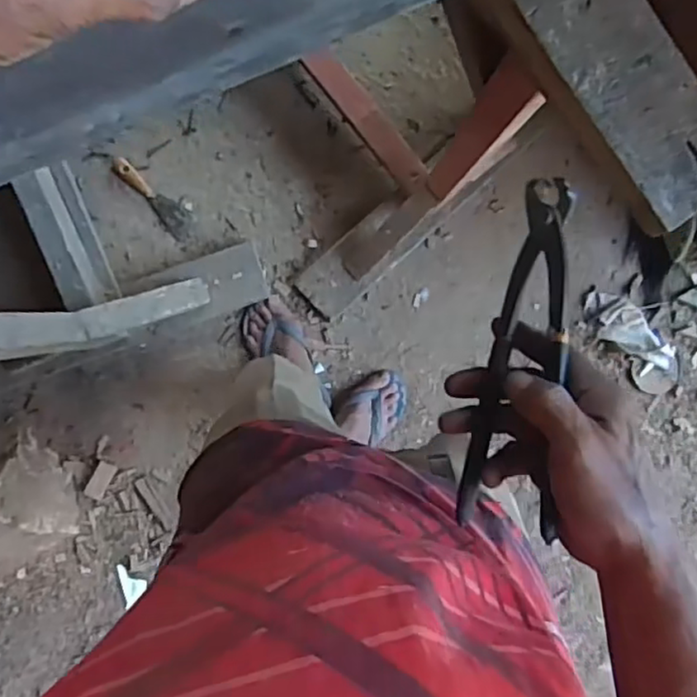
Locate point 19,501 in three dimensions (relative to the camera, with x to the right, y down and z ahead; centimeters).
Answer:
(-60.5, 28.3, 123.6)

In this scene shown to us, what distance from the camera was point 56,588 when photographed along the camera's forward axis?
1.253m

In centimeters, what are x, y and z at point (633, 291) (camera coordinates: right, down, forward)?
(59.1, -11.7, 133.4)

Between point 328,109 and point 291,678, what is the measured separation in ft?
3.943

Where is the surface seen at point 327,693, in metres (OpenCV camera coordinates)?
(-0.007, 0.124, 0.234)

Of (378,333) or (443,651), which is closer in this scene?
(443,651)

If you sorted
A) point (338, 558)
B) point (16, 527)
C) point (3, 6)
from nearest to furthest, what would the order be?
1. point (3, 6)
2. point (338, 558)
3. point (16, 527)

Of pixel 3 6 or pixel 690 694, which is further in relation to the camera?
pixel 690 694

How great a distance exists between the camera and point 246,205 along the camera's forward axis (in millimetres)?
1305

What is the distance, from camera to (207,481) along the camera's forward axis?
0.613 metres

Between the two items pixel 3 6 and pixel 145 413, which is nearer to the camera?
pixel 3 6

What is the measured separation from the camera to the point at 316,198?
1308 millimetres

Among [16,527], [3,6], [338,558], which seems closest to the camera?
[3,6]

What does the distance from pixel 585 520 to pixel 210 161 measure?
1.116 metres

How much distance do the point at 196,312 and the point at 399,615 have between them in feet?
3.509

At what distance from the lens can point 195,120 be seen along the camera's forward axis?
4.205 feet

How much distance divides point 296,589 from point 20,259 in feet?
4.266

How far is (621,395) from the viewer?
0.360 meters

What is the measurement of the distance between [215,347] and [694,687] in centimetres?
107.6

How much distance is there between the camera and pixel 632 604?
35.4cm

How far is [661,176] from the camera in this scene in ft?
1.574

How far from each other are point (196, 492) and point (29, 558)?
0.814 metres

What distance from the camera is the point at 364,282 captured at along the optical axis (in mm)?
1292
